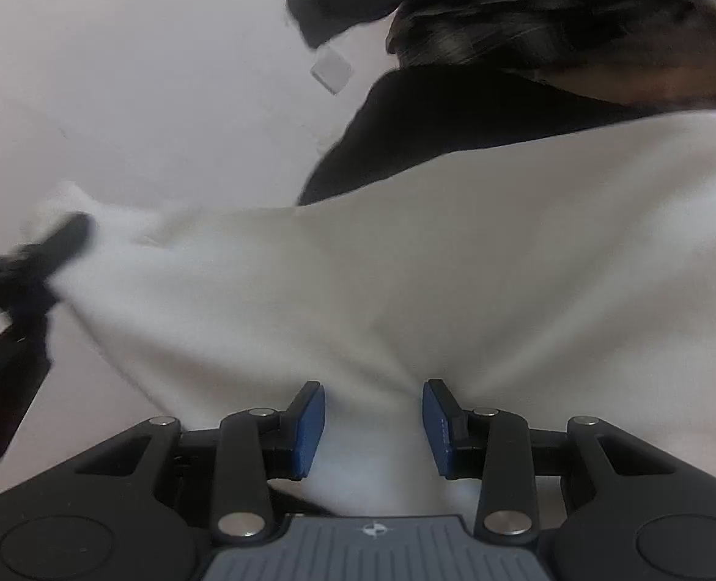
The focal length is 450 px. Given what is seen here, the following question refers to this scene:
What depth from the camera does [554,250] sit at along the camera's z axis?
115 millimetres

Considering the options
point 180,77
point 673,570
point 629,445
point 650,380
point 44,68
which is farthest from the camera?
point 180,77

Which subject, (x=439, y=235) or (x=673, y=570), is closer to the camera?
(x=673, y=570)

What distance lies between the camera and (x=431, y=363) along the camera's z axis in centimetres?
13.2

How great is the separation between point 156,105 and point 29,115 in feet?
0.861

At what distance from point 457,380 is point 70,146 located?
0.868 metres

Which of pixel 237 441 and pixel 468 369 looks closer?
pixel 237 441

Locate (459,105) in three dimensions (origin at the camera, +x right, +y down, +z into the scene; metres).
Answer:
(0.043, -0.079, 0.181)

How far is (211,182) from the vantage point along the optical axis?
0.894 metres

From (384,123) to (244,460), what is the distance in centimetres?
17.7

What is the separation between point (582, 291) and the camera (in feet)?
0.353

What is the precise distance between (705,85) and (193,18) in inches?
35.53

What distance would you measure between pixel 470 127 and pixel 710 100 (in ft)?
0.394

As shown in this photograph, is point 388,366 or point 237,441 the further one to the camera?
point 388,366

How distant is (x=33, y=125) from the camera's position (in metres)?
0.652

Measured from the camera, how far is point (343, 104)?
101.3 cm

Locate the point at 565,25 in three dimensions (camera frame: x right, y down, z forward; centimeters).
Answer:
(9.4, -12.2, 16.8)

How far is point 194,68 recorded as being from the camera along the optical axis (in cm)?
79.6

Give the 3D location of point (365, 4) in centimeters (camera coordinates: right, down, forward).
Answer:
(0.3, -14.6, 20.0)

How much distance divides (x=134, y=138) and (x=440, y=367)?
85.3cm

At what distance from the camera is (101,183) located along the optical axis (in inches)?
30.13

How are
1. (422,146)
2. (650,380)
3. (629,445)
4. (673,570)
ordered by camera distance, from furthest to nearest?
(422,146) > (650,380) > (629,445) > (673,570)

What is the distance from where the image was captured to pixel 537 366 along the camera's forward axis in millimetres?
113
